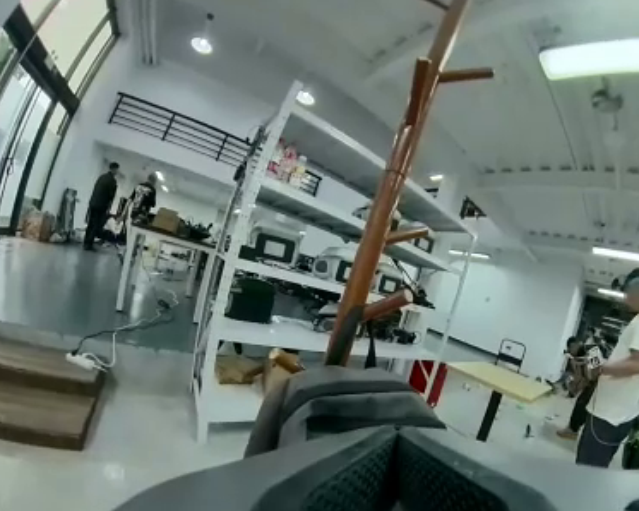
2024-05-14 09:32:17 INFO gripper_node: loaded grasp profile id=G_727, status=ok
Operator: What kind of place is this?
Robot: It is a large indoor workshop or lab with white walls and a high ceiling.
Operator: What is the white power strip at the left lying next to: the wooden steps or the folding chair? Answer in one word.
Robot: Steps
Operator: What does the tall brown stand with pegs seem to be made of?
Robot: It seems to be made of wood.
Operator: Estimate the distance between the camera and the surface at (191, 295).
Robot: Its depth is about 11.1 feet.
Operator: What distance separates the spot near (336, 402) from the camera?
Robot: About 0.7 feet.
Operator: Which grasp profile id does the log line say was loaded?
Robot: G_727
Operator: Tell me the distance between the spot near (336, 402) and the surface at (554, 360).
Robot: Looks like 18.7 feet.
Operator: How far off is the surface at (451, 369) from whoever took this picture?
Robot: About 4.7 feet.
